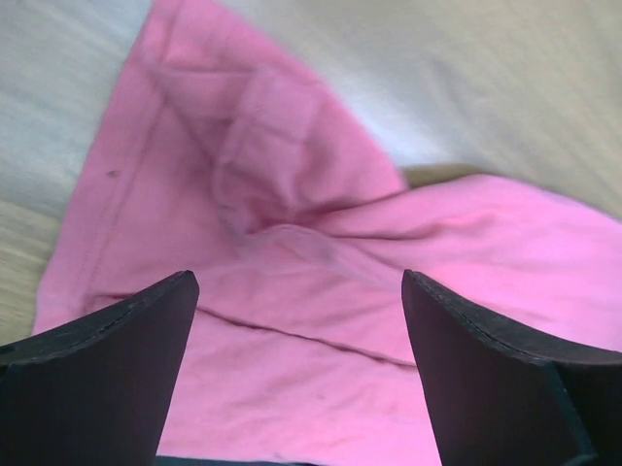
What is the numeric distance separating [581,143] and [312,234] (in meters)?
0.19

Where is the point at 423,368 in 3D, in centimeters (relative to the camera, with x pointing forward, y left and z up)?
(12.7, -3.7, -4.4)

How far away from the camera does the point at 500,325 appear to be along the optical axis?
0.296 ft

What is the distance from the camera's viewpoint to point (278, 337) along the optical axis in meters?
0.23

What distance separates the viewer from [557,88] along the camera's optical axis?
223 mm

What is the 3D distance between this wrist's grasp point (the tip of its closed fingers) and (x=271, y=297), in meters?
0.08

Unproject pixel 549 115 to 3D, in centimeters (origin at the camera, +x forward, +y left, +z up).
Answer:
(22.9, -14.3, 7.5)

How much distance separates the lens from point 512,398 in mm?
71

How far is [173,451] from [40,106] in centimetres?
21.0

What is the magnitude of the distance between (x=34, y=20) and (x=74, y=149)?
0.05 meters

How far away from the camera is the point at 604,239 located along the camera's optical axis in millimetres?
287

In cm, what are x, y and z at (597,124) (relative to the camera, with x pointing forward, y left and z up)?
(24.3, -18.3, 7.3)

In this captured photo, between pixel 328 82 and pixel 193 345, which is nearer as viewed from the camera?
pixel 328 82

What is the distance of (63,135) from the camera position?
16.0cm

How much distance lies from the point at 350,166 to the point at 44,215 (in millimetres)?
148

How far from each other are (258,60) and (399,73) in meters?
0.07

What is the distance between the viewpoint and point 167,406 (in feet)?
0.41

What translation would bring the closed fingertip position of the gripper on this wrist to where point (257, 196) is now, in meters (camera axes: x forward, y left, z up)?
(0.046, 0.023, 0.038)

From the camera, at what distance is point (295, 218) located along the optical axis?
20.6cm

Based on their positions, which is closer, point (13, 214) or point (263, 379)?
point (13, 214)

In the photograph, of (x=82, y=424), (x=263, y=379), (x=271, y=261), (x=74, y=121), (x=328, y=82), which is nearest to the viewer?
(x=82, y=424)

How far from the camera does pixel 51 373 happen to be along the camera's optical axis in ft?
0.23

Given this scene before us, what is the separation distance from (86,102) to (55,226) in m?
0.06

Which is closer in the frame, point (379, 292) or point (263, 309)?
point (263, 309)

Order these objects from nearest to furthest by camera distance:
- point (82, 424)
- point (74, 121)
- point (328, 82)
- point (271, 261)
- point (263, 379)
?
point (82, 424)
point (74, 121)
point (328, 82)
point (271, 261)
point (263, 379)

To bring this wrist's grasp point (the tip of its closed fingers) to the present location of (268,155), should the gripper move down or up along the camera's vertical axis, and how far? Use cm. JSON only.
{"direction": "up", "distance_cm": 5.7}

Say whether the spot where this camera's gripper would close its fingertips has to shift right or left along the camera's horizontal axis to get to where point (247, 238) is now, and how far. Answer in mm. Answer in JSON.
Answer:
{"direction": "left", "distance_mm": 29}
